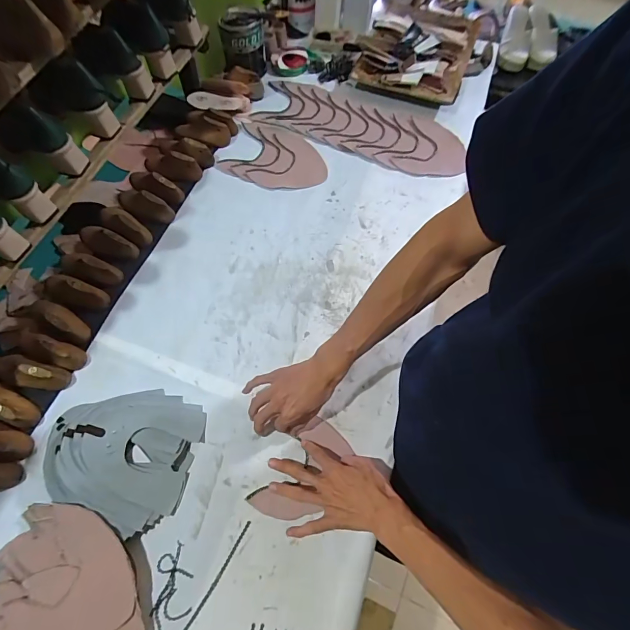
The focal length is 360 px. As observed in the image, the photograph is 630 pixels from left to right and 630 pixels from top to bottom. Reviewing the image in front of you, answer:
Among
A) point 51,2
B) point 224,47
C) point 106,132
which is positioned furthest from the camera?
point 224,47

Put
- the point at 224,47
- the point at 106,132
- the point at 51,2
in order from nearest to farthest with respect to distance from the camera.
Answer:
the point at 51,2 < the point at 106,132 < the point at 224,47

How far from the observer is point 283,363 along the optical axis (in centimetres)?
66.3

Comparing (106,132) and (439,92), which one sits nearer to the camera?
(106,132)

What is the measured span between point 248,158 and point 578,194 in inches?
29.53

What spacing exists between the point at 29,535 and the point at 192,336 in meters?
0.378

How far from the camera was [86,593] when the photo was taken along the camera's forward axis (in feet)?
1.591

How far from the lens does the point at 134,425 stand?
560mm

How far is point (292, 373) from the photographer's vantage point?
1.785 ft

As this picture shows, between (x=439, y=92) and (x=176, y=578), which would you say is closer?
(x=176, y=578)

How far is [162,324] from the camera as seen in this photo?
678mm

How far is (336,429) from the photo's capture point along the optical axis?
0.618 m

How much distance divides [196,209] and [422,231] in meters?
0.556

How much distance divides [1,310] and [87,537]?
61.5 centimetres

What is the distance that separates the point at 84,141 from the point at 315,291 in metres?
0.894

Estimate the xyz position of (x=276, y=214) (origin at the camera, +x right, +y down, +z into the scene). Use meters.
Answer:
(-0.084, -0.220, 0.782)

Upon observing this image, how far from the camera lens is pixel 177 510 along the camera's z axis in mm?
560

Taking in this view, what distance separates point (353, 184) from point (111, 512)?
0.763 m

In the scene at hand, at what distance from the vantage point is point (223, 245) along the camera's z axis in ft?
2.447

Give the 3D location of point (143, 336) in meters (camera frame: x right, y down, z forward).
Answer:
(-0.319, 0.040, 0.661)

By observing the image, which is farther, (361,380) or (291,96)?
(291,96)

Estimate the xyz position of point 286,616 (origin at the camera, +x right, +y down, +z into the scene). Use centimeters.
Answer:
(-4.0, 42.1, 51.5)

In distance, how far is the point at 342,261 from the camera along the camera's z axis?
0.749 m
